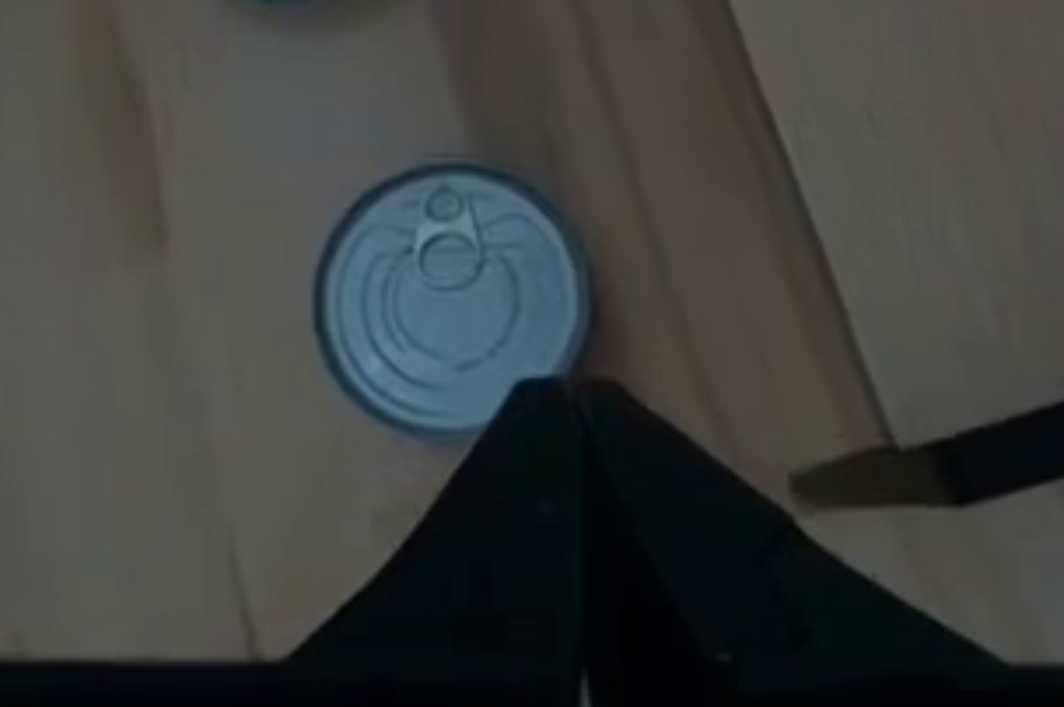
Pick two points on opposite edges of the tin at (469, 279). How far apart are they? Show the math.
Real size ~ 8.5 cm
Endpoints: (332, 373), (561, 218)
Apparent size = sqrt((561 - 332)**2 + (373 - 218)**2) = 277 px
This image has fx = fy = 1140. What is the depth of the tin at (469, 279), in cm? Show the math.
Distance = focal length * real size / apparent size = 1140 * 8.5 / 277 = 35.0 cm
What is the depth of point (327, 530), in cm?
37.0
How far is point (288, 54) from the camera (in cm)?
41.0
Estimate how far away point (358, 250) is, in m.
0.359
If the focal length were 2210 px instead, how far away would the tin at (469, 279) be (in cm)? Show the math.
Distance = focal length * real size / apparent size = 2210 * 8.5 / 277 = 67.8 cm
